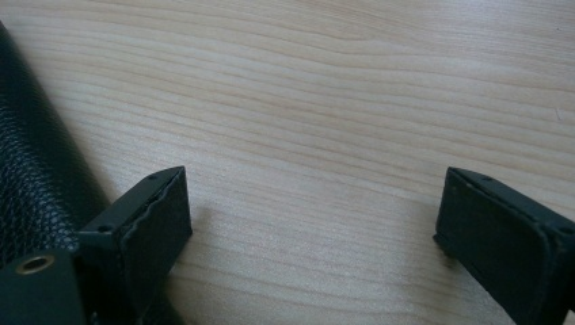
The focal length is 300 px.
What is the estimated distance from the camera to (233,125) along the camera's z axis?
11.9 cm

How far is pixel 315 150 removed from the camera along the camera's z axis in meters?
0.113

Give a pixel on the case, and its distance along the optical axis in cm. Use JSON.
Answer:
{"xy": [30, 178], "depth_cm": 9.1}

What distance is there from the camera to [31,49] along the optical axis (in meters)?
0.141

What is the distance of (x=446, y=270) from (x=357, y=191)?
3.7cm

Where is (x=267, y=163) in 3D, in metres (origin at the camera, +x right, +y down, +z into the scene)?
(-0.007, 0.000, 0.110)

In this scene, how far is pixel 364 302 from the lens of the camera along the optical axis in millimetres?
88

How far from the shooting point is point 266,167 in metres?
0.110

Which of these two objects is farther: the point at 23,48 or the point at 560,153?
the point at 23,48

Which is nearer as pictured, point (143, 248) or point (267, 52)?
point (143, 248)

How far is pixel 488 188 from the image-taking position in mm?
69

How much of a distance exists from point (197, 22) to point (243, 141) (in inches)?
3.05

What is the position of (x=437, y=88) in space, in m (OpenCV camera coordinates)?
(0.065, -0.032, 0.127)

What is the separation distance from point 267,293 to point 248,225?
22mm

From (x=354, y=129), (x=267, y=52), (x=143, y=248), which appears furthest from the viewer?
(x=267, y=52)

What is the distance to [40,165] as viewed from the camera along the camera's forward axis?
0.304ft

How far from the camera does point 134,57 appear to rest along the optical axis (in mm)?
138

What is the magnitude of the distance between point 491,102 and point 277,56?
3.73 inches
